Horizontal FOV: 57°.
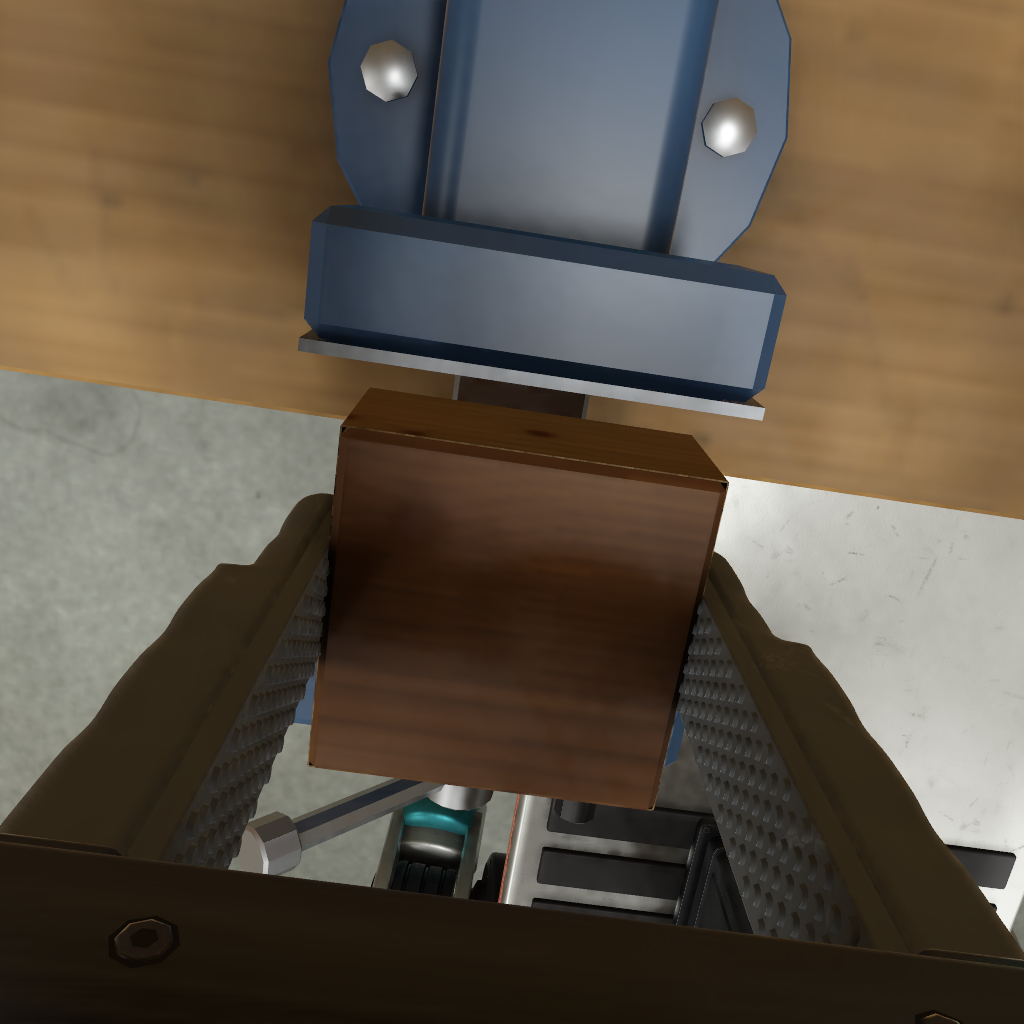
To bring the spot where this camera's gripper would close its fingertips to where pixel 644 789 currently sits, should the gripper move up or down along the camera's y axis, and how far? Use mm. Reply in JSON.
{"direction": "down", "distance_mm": 42}

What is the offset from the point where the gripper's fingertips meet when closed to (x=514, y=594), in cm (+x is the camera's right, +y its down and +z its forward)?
(0.1, 0.2, -3.2)

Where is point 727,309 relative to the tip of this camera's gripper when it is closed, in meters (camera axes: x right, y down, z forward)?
(0.050, -0.060, 0.008)

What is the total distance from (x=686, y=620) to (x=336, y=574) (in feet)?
0.216

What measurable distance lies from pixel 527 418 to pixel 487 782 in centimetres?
7.4

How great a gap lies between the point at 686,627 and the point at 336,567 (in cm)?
6.6

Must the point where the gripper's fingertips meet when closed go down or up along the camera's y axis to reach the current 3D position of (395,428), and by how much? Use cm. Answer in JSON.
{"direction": "up", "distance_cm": 2.8}

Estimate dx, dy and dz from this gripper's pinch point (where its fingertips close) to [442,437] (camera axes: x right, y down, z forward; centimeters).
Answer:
(-1.2, -2.7, -3.8)

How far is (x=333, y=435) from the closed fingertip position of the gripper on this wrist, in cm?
108.4

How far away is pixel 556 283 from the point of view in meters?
0.214

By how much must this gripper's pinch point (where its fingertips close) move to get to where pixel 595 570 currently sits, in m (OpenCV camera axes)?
(0.016, -0.003, -0.033)

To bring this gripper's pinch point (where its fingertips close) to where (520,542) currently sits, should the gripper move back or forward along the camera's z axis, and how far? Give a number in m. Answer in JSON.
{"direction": "back", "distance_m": 0.035}

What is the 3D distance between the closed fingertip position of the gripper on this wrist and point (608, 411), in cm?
16.1

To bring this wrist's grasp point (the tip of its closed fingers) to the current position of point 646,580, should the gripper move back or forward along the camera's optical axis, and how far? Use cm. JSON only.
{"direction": "back", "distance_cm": 3.3}

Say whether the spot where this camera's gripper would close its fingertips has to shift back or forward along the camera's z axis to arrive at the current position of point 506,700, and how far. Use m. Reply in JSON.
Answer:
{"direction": "back", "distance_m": 0.025}

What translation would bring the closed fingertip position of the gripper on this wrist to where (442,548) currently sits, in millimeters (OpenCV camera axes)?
(-12, -7, -35)

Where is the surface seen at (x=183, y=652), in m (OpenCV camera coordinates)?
(-0.044, 0.019, 0.127)

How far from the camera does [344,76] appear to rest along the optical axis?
302 millimetres

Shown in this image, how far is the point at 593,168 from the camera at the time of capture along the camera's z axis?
24.9 centimetres

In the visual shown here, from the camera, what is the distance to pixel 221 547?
130.8 centimetres
